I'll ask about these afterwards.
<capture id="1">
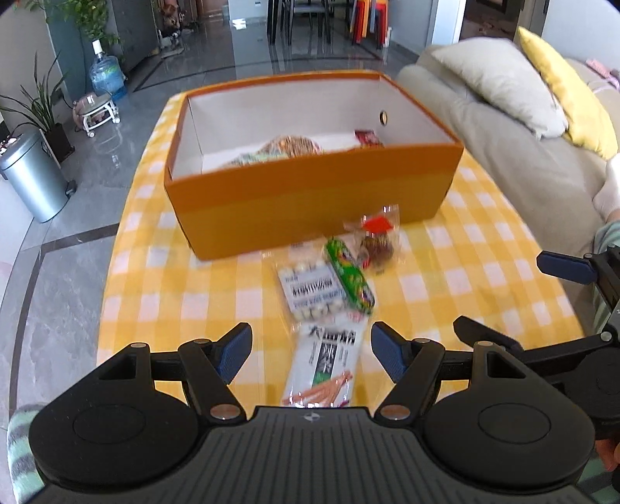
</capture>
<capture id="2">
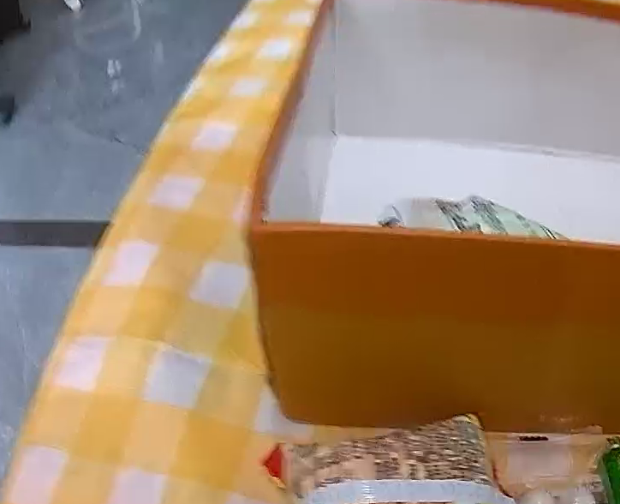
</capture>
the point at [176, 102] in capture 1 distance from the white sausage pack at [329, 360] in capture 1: 65.7 centimetres
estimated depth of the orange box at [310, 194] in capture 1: 26.1 centimetres
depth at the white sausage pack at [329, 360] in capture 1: 23.6 centimetres
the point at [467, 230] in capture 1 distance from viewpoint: 33.4 centimetres
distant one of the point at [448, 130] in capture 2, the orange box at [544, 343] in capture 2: The point at [448, 130] in capture 2
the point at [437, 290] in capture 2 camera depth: 20.1 centimetres
